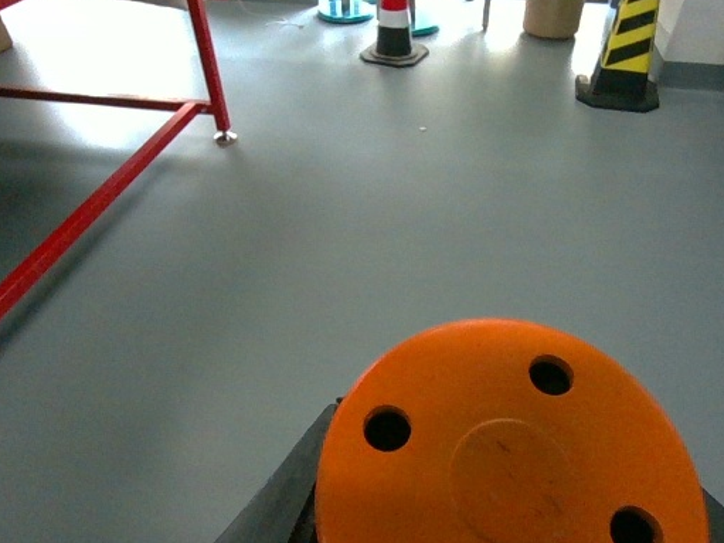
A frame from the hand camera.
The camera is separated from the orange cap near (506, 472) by 0.064 m.
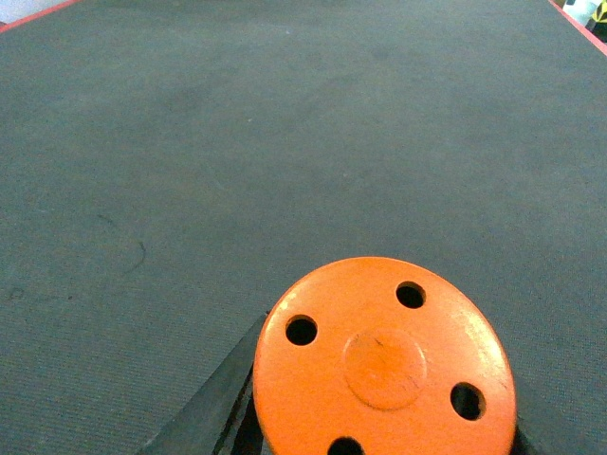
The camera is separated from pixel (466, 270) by 0.325 m.
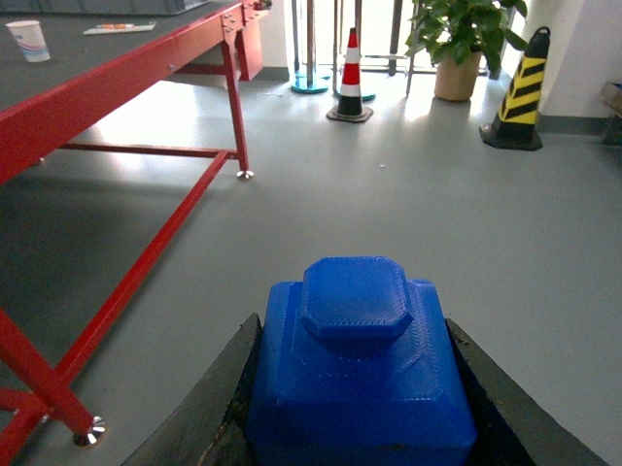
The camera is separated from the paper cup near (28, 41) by 0.979 m.
